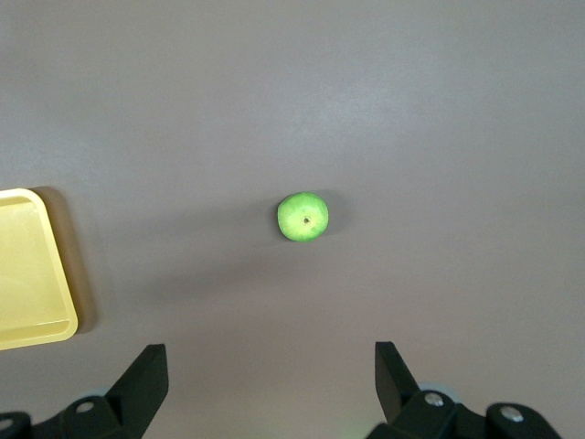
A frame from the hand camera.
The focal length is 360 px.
the green apple located at (303, 214) grasp width: 7.5 cm
camera range to the green apple located at (303, 214): 51.9 cm
